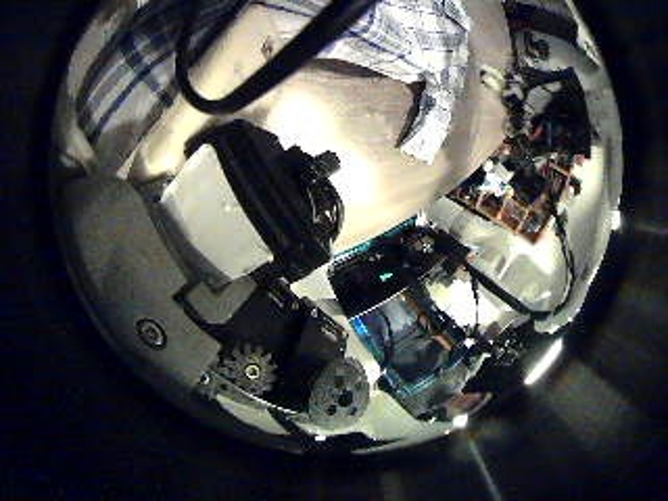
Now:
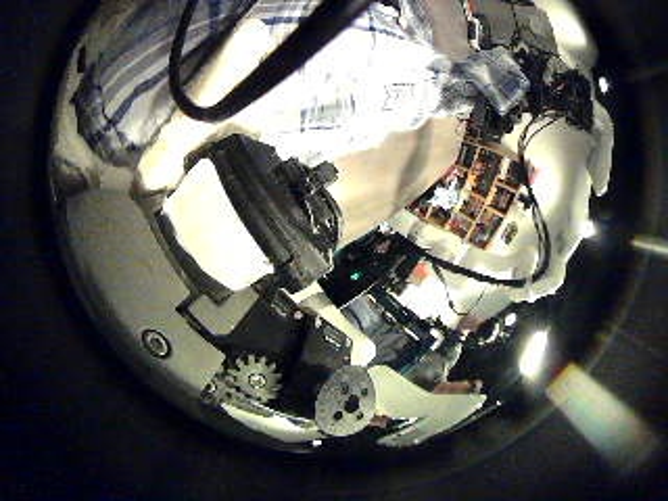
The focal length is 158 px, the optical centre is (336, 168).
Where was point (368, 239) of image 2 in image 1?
[402, 234]
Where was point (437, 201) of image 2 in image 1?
[488, 187]
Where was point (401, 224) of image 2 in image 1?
[442, 216]
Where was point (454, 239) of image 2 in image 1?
[504, 232]
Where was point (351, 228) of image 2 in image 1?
[365, 224]
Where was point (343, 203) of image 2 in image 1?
[342, 191]
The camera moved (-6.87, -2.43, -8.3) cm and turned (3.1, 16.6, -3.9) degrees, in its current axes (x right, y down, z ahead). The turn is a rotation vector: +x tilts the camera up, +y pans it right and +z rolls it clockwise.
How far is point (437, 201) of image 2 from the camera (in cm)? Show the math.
Same point in image 1: (488, 187)
Lens distortion: too large to triangulate
Depth: about 156.8 cm
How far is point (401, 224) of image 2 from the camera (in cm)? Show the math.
Same point in image 1: (442, 216)
Lens distortion: too large to triangulate
Depth: about 56.3 cm
